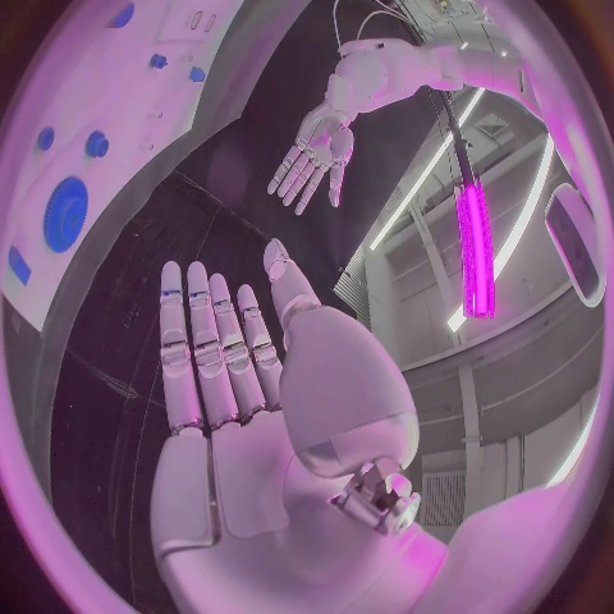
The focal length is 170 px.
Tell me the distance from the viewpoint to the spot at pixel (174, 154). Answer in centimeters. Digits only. 25.5
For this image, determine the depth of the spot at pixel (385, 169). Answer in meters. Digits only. 1.015
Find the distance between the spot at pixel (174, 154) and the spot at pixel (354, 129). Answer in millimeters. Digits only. 1012
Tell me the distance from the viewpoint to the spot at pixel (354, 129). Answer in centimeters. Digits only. 81.0
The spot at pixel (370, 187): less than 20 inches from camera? no
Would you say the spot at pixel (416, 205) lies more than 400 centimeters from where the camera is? no
